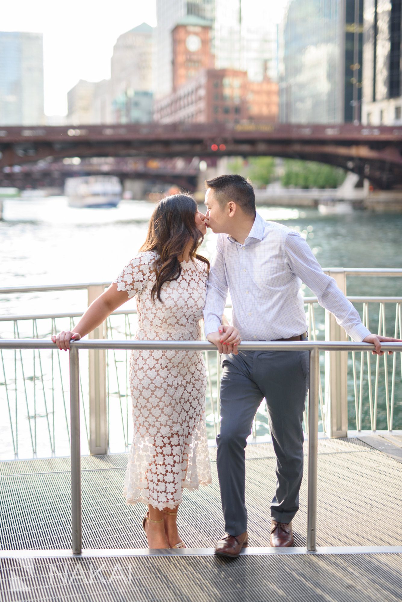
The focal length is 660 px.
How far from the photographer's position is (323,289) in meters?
2.95

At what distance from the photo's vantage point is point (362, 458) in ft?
14.3

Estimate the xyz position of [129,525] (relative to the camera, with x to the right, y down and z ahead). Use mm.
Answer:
(-368, 1153, 3396)

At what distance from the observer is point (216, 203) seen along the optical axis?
2918mm

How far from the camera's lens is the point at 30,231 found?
4166 centimetres

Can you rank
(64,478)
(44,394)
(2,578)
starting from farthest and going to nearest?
(44,394)
(64,478)
(2,578)

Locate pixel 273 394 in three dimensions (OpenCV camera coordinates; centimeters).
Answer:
(32, 41, 288)

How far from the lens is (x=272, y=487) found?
3893mm

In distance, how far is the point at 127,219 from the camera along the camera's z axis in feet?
167

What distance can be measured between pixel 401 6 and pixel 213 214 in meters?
85.3

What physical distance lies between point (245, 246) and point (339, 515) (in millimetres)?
1543

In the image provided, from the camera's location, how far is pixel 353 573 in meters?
2.71

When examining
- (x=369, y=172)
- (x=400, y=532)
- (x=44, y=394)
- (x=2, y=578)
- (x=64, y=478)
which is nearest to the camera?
(x=2, y=578)

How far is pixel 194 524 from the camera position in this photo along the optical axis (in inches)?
133

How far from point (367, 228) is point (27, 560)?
40147 millimetres

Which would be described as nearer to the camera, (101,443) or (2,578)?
(2,578)

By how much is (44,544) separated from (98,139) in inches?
1642

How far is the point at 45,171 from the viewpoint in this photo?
2990 inches

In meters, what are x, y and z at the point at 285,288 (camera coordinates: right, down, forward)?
(0.37, -0.06, 2.91)

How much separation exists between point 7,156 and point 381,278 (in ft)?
94.6

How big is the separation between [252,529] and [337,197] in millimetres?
68985

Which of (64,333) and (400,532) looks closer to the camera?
(64,333)
